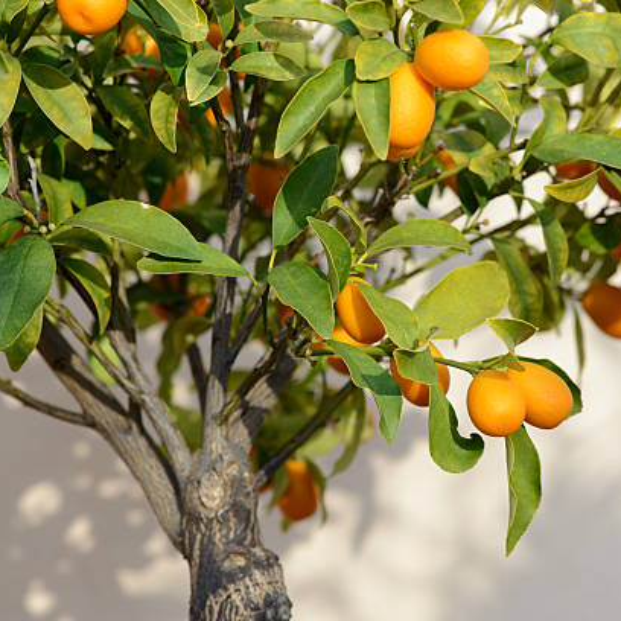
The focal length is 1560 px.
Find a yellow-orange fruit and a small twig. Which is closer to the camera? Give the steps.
Yellow-orange fruit: pixel (410, 107), depth ≈ 59.0 cm
Small twig: pixel (303, 434), depth ≈ 75.4 cm
Compare the depths: 59.0 < 75.4
Closer to the camera: yellow-orange fruit
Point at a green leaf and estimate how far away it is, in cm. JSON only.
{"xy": [611, 156], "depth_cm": 61.5}
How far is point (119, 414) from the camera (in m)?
0.745
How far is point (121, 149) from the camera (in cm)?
70.4
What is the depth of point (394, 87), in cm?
59.1
